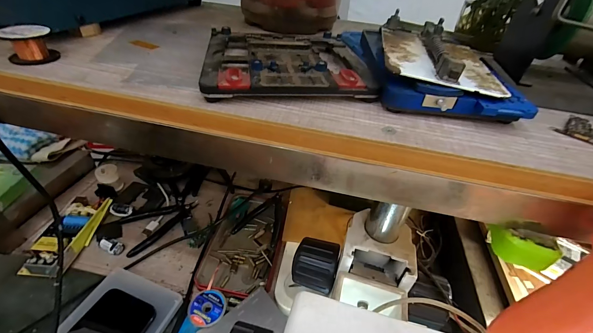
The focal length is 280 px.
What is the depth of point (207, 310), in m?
0.353
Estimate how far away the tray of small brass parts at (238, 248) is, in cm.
44.6
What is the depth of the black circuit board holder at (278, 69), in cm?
22.1
